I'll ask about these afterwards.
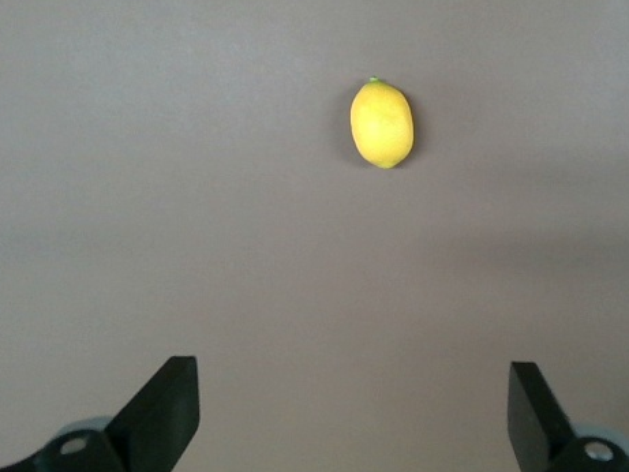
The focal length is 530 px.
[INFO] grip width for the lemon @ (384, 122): 0.065 metres
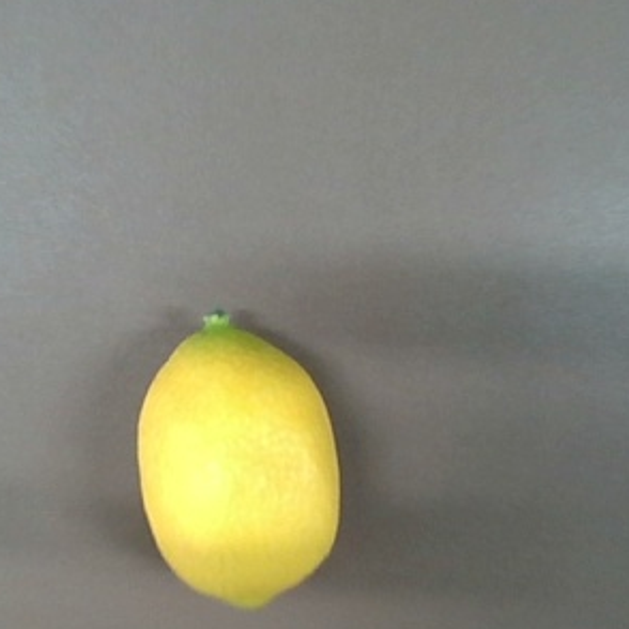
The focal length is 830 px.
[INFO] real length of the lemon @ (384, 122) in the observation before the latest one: 0.092 metres
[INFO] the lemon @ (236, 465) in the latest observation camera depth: 0.242 metres
